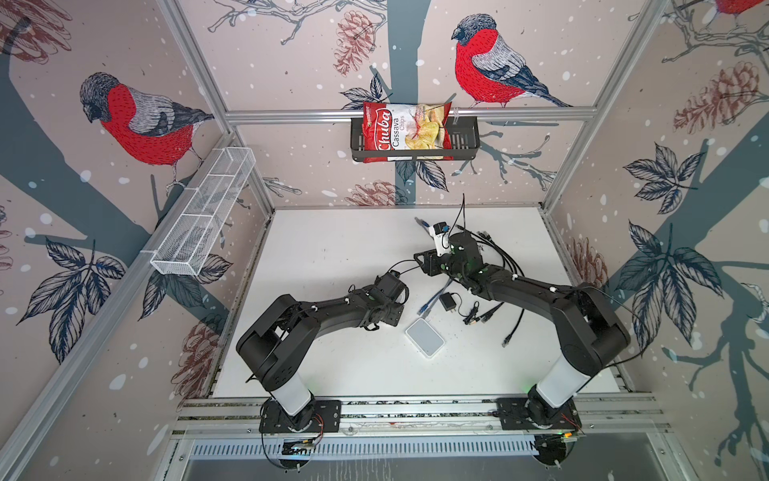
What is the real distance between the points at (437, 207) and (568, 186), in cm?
52.4
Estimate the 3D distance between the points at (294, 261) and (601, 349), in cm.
93.0
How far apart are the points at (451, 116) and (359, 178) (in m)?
0.448
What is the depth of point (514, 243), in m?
1.121
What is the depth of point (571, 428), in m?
0.719
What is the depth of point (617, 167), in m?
0.885
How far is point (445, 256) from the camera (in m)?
0.809
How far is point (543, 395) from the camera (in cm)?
63.5
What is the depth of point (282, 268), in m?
1.057
